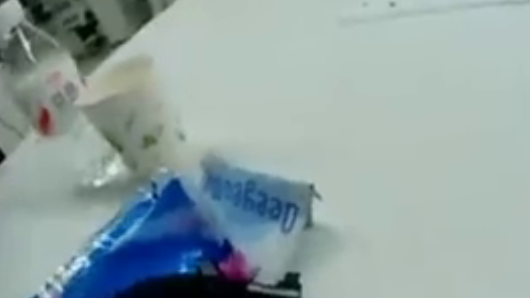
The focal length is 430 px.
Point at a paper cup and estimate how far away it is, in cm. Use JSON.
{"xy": [123, 105], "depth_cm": 28.4}
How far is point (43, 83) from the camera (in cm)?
30.2
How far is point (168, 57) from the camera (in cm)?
57.5
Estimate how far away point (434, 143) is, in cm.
24.2
